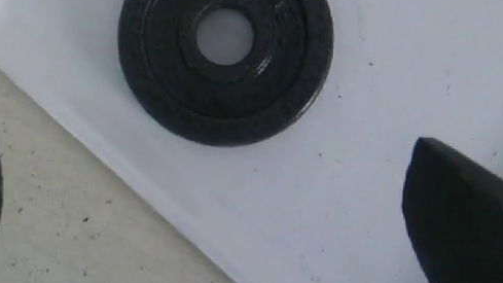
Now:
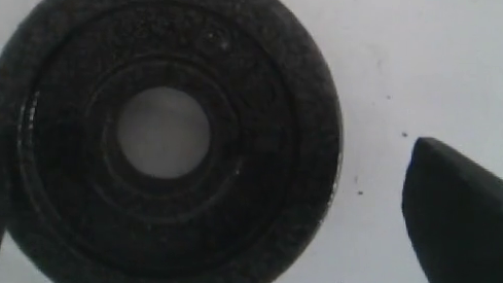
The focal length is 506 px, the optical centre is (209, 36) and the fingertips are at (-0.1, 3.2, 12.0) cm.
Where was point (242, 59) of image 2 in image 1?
out of view
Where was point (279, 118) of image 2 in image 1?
[297, 32]
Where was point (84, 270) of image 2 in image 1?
[170, 105]
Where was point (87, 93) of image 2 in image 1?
[185, 3]
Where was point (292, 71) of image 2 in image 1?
[309, 3]
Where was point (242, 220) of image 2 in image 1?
[266, 88]
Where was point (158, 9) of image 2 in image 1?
out of view
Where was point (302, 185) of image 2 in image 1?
[307, 70]
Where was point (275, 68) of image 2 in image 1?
[298, 0]
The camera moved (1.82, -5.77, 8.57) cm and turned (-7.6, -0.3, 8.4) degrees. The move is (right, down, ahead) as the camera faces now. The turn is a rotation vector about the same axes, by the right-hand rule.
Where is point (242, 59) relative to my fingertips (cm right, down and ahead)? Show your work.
Match in image 1: out of view, so can't triangulate
Depth by eye: about 13.3 cm
Right of the camera = (x - centre x) * depth / focal length = (242 - 209) * 13.3 / 506 = 0.9 cm
Down from the camera = (y - centre y) * depth / focal length = (59 - 36) * 13.3 / 506 = 0.6 cm
Offset = (right, down, depth) - fingertips = (0.9, 0.6, 13.3) - (-0.1, 3.2, 12.0) = (1.0, -2.6, 1.3) cm
Would closing now pinch that exact spot? no
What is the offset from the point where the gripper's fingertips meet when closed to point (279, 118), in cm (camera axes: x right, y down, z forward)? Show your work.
Match in image 1: (297, 32)
Lens distortion: small
Without the rotation = (297, 32) rotated by (7.6, 0.3, -8.4) degrees = (294, -49)
Disparity in y = -49 - 118 = -167 px
Pixels from centre = -49 - 36 = -85 px
Depth = (focal length * move down - pixels from centre * move ahead) / disparity = (506 * (-5.77) - (-85) * 8.57) / (-167) = (-2919.62 - (-728.45)) / (-167) = -2191.17 / (-167) = 13.1 cm
Right of the camera = (x - centre x) * depth / focal length = (279 - 209) * 13.1 / 506 = 1.8 cm
Down from the camera = (y - centre y) * depth / focal length = (118 - 36) * 13.1 / 506 = 2.1 cm
Offset = (right, down, depth) - fingertips = (1.8, 2.1, 13.1) - (-0.1, 3.2, 12.0) = (1.9, -1.1, 1.1) cm
Would closing now pinch that exact spot? maybe
